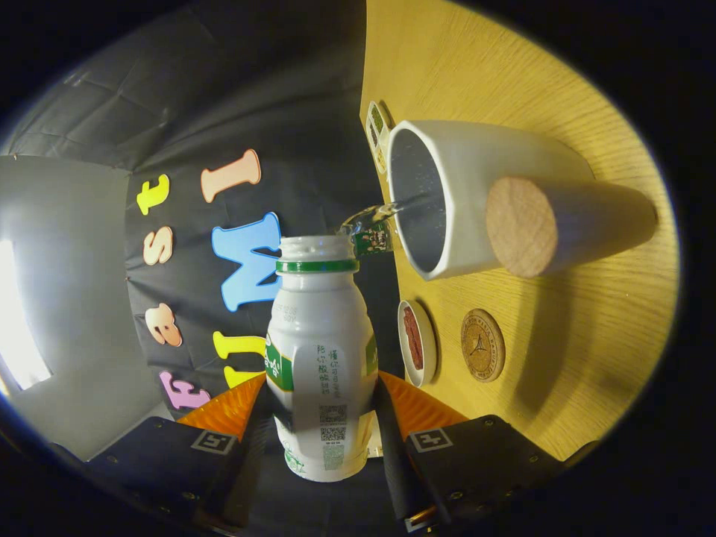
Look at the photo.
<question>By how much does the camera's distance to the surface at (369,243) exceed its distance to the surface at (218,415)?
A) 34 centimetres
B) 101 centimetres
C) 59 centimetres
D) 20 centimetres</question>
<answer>A) 34 centimetres</answer>
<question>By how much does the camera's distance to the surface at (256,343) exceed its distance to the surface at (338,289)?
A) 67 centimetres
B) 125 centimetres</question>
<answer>A) 67 centimetres</answer>
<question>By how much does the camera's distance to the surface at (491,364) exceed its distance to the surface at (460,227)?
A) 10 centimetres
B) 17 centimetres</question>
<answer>A) 10 centimetres</answer>
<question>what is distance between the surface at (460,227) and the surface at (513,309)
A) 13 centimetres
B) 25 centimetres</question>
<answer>A) 13 centimetres</answer>
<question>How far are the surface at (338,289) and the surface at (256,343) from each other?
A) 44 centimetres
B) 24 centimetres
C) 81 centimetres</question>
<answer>C) 81 centimetres</answer>
